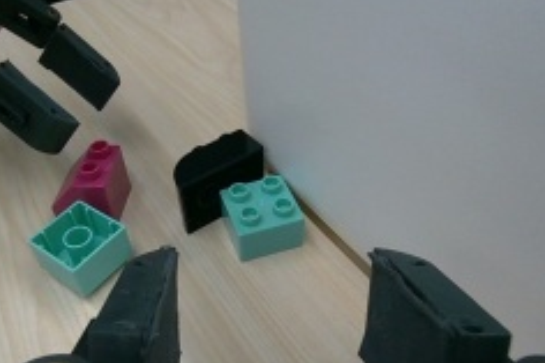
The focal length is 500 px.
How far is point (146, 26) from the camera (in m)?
0.399
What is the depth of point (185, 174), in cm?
23.2
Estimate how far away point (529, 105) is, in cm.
11.4
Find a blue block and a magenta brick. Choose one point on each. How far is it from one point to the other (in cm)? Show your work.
Blue block: pixel (262, 213), depth ≈ 22.9 cm
Magenta brick: pixel (95, 186), depth ≈ 23.4 cm
Gap in the image plane ≈ 7.8 cm
Depth gap = 23.4 − 22.9 = 0.5 cm
Straight-line distance = √(gap in the image plane² + depth gap²) = √(7.8² + 0.5²) = 7.8 cm
